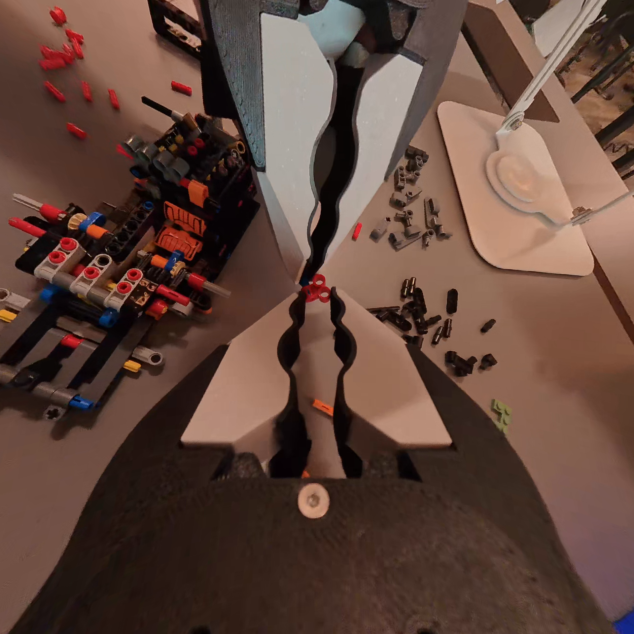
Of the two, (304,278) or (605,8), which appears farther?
(605,8)

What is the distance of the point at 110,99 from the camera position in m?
0.201

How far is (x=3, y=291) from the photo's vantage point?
0.452 feet

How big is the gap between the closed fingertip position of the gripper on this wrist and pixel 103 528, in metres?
0.123

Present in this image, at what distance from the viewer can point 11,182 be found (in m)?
0.166

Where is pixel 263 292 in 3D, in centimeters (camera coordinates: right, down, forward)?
(-3.9, -1.8, 19.0)

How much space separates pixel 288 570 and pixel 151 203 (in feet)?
0.578

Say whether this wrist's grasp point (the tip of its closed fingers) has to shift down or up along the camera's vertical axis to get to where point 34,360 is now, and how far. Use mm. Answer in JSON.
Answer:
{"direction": "down", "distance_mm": 37}

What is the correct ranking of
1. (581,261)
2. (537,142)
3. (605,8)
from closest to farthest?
(581,261) < (537,142) < (605,8)

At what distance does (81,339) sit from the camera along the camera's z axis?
0.144 meters

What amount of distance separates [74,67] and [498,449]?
13.69 inches

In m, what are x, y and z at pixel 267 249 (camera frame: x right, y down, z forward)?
(-0.037, -0.051, 0.201)

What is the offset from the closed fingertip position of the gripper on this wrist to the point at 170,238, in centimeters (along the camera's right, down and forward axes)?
(-9.1, -3.4, 1.3)

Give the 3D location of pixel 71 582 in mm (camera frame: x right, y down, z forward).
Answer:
(-39, 43, 43)

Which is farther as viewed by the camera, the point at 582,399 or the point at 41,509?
the point at 582,399

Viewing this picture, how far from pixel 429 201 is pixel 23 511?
347 millimetres

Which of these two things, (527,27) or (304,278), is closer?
(304,278)

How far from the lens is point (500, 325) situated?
24.0cm

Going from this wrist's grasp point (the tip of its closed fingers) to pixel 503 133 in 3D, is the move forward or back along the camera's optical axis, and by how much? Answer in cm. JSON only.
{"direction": "forward", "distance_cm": 17.1}

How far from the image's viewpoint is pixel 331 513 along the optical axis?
0.158 feet

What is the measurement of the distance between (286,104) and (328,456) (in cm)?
17.8

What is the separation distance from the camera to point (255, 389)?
0.250ft

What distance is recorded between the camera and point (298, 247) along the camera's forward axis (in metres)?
0.127

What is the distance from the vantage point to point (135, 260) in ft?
0.505

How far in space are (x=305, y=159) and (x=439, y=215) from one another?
0.206 meters

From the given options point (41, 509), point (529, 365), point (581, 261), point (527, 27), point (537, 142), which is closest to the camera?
point (41, 509)

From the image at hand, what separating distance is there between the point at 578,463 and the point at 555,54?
1.189 ft
